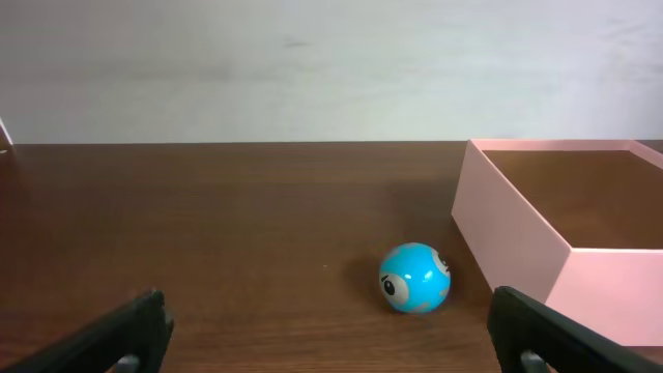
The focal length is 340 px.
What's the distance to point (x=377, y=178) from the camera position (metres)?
0.504 m
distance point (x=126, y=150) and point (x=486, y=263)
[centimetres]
58.3 cm
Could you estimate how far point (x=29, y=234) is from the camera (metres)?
0.381 m
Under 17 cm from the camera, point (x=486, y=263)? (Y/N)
N
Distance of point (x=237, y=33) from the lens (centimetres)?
52.9 cm
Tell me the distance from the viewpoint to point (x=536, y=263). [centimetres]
25.1 cm
